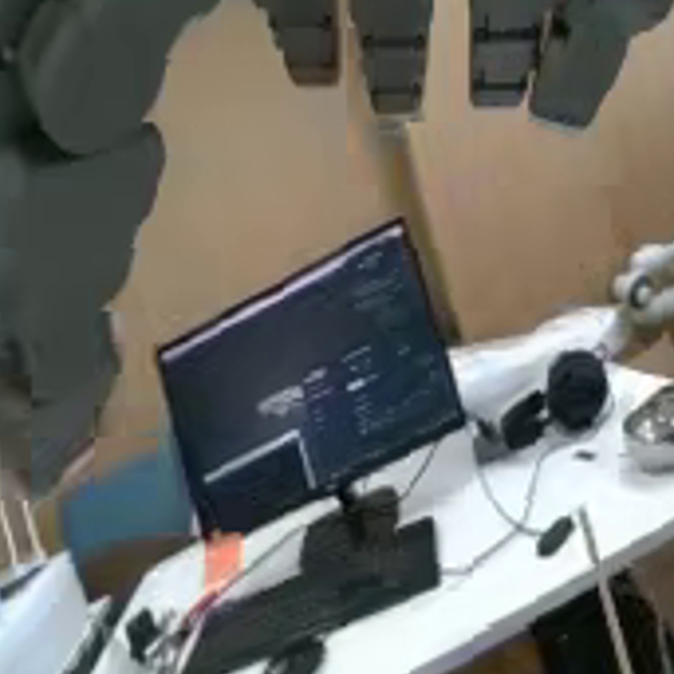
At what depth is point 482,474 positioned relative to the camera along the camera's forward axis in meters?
1.04

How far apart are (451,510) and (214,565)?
0.46 m

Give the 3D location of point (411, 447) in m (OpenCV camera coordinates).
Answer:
(0.144, 0.159, 1.043)

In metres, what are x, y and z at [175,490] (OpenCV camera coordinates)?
(-0.756, 0.542, 2.574)

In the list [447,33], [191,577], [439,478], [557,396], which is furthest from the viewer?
[447,33]

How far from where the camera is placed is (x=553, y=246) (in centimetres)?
261.6

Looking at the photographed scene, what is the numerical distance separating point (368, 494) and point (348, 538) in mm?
134

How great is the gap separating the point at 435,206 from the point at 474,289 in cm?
35.8

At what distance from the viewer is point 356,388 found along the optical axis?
1058mm

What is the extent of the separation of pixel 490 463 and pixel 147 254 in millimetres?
2186

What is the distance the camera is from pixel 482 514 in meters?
0.92

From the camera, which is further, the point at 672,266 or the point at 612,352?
the point at 672,266

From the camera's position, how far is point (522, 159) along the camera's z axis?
2.58 metres

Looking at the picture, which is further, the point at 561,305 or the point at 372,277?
the point at 561,305

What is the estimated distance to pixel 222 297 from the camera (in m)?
2.78

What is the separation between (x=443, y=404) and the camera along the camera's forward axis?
3.392 ft

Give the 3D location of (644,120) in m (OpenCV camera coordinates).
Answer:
(1.596, -0.848, 2.709)

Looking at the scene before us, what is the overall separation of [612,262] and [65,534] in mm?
2887

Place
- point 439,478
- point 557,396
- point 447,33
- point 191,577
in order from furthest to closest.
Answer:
point 447,33
point 191,577
point 439,478
point 557,396

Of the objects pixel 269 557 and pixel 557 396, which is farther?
pixel 269 557

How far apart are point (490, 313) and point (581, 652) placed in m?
1.74

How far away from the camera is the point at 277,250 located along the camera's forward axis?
2776mm

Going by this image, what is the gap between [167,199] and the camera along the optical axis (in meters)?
2.76
